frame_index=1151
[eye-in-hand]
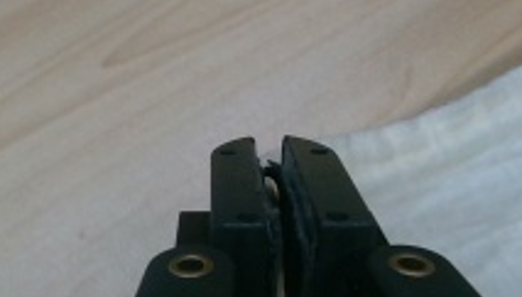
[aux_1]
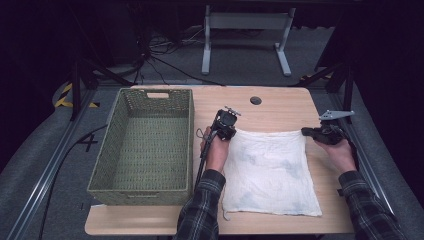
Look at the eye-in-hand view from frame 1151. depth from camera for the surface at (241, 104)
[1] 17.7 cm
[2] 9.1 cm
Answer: 1
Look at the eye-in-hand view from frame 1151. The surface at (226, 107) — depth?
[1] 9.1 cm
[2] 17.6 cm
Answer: 2
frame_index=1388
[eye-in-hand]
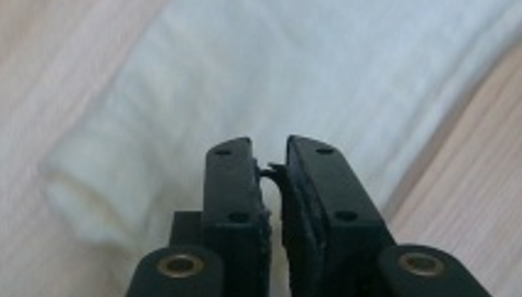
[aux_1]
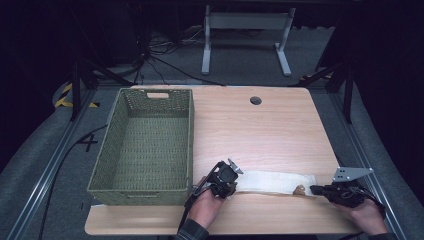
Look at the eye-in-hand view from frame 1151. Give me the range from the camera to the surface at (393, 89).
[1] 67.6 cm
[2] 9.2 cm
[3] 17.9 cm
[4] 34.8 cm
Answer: 3
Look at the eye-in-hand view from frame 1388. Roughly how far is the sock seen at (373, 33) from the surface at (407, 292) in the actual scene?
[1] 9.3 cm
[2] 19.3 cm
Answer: 1
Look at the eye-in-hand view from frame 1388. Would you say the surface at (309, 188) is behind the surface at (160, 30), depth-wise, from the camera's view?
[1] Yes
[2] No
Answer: 2
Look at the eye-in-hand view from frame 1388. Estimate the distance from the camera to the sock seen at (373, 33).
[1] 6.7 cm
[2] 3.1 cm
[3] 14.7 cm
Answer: 3
